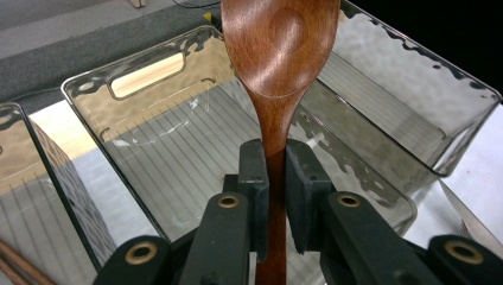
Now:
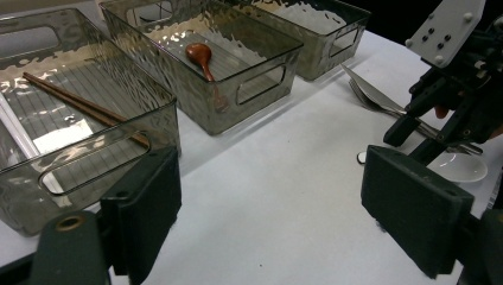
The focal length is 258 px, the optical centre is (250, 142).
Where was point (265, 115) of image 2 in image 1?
out of view
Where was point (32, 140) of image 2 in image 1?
out of view
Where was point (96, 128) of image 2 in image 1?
out of view
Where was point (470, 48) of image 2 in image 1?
out of view
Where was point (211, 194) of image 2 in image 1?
out of view
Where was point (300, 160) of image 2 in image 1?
out of view
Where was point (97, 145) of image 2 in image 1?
out of view
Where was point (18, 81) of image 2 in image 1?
out of view
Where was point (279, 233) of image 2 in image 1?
out of view
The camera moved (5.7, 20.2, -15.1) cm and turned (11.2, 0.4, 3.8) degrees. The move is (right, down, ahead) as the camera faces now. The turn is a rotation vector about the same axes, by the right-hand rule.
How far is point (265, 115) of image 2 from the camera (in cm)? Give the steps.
In image 1: out of view, so can't triangulate
Depth by eye ≈ 34.2 cm
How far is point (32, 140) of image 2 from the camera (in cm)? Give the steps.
In image 1: out of view, so can't triangulate
Depth by eye ≈ 27.5 cm
